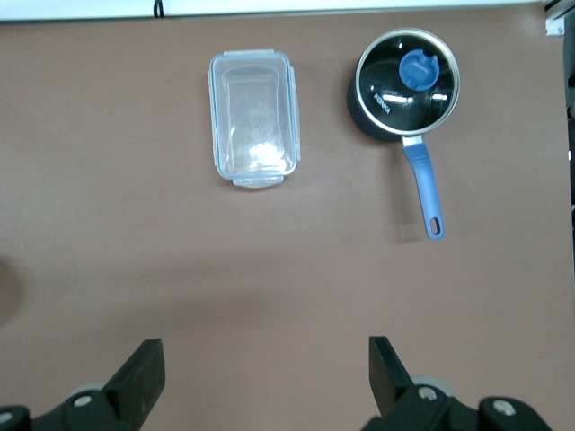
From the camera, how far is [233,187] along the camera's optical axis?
2.069 ft

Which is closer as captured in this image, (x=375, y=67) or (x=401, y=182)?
(x=375, y=67)

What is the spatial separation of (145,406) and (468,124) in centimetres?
68.9

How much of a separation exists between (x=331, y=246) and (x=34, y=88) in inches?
23.66

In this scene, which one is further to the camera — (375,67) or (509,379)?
(509,379)

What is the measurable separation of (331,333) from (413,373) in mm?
177

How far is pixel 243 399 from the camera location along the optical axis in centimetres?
64.2

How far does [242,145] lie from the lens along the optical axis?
1.871 ft

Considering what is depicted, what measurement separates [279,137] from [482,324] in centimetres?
51.8

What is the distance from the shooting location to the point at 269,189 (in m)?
0.63

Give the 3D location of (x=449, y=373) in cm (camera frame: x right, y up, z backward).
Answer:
(30.5, -29.8, -65.7)

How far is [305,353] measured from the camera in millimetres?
645

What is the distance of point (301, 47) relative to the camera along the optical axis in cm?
62.8

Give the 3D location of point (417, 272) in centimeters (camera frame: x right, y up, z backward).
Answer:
(23.9, -10.4, -64.9)

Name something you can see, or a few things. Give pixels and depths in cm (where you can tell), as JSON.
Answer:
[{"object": "clear lidded container", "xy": [253, 118]}, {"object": "blue handle", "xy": [419, 70], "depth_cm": 54.1}]

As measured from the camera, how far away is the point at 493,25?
640mm

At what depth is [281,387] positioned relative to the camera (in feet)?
2.11

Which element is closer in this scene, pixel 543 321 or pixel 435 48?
pixel 435 48
